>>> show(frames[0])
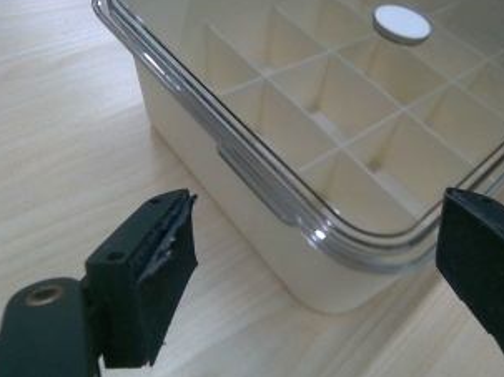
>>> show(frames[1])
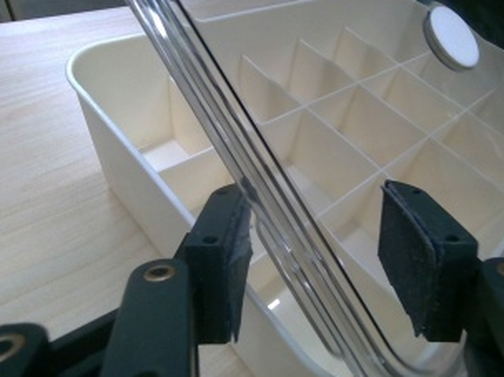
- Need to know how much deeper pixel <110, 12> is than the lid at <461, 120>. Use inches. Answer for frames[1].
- Something like 3.5 inches.
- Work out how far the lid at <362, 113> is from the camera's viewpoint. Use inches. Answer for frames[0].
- 9.4 inches.
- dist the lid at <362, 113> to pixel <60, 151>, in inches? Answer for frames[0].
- I'd say 7.5 inches.
